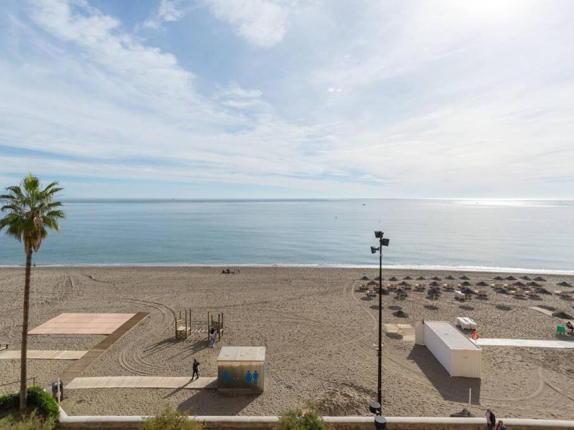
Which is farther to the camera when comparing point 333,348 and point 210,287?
point 210,287

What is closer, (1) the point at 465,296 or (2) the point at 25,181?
(2) the point at 25,181

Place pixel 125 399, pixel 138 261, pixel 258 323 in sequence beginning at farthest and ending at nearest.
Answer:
pixel 138 261 → pixel 258 323 → pixel 125 399

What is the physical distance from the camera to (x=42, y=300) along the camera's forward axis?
30.4 m

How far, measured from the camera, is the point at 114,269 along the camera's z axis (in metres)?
47.1

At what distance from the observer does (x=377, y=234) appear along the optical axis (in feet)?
46.5

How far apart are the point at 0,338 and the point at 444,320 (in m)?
34.1

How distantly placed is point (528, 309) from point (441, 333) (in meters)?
16.2

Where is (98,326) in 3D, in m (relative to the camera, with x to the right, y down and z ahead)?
(-14.62, 8.68, 23.47)

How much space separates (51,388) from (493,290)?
4101cm

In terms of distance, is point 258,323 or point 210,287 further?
point 210,287

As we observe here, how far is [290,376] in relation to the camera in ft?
55.3

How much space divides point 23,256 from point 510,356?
8038cm

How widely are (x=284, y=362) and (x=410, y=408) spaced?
23.4 ft

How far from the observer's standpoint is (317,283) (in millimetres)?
38933

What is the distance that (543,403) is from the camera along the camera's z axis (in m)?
15.0

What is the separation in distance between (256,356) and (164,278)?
2875 centimetres

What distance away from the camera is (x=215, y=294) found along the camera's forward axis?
33325 millimetres

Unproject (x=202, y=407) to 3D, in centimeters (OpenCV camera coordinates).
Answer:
(-382, 873, 1381)

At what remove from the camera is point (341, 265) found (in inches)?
2292

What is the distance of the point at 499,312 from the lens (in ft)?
93.5

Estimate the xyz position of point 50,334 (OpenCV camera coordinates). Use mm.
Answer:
(-17257, 8753, 21935)

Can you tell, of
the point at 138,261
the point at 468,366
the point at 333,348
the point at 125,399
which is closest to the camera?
the point at 125,399
